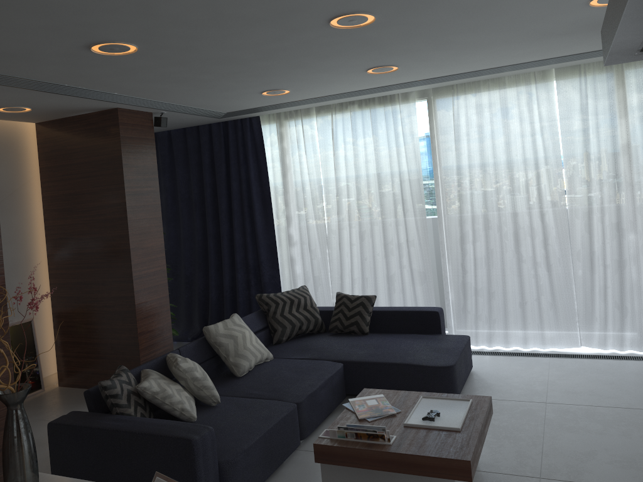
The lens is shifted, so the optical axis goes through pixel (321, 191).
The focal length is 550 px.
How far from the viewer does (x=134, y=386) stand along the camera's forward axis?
3321mm

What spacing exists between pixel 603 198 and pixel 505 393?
6.42 ft

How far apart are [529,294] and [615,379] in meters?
1.08

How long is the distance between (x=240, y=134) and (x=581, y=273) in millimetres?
3792

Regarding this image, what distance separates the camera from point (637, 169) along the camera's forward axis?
480 cm

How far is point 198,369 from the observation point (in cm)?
364

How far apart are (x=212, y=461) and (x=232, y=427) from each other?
1.42 feet

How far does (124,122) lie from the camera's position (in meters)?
4.99

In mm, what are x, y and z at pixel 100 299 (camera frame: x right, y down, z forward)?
(-2024, 986, 5086)

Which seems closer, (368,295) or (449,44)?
(449,44)

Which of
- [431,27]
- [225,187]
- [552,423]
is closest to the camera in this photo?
[431,27]

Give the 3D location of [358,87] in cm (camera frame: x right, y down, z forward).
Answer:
(33, -94, 502)

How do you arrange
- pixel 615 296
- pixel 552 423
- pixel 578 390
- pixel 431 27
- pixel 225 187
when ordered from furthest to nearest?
pixel 225 187, pixel 615 296, pixel 578 390, pixel 552 423, pixel 431 27

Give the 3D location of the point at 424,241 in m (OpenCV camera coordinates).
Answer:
(1.03, 0.50, 5.59)

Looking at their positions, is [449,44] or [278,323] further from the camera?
[278,323]

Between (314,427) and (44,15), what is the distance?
295cm

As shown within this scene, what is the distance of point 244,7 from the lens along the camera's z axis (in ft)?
8.77

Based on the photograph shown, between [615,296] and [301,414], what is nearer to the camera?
[301,414]

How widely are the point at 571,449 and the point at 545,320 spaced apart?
1982 millimetres

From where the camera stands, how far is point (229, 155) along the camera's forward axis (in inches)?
250

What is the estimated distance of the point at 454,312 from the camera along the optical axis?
5.44 meters

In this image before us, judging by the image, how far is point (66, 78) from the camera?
3719 millimetres

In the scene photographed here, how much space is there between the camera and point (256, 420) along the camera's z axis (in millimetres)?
3317
